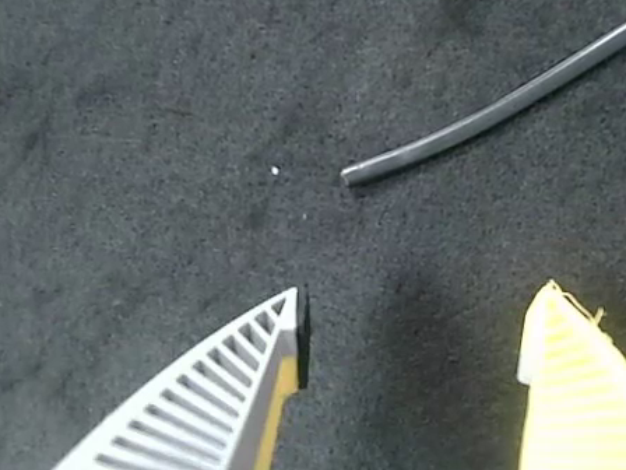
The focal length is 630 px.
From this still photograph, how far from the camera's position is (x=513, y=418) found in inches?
5.51

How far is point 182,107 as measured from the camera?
172 mm

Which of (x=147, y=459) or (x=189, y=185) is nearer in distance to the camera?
(x=147, y=459)

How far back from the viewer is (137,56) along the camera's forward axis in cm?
17.8

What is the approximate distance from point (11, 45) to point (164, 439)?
146 mm

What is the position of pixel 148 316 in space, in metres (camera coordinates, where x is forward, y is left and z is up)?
(0.165, 0.042, -0.021)

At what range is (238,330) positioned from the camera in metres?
0.113

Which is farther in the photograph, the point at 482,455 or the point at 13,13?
the point at 13,13

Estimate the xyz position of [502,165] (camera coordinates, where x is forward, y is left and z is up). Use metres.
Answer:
(0.149, -0.045, 0.016)

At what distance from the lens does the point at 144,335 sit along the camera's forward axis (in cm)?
16.5

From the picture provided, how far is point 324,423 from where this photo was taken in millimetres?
150

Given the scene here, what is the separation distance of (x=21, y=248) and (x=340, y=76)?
9.9 centimetres

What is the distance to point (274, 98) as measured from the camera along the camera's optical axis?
0.544ft

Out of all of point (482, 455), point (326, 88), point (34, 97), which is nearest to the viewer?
point (482, 455)

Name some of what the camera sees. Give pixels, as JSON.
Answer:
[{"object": "thin black wire", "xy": [531, 87]}]

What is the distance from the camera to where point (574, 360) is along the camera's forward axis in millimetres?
104

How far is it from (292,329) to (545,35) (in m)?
0.096
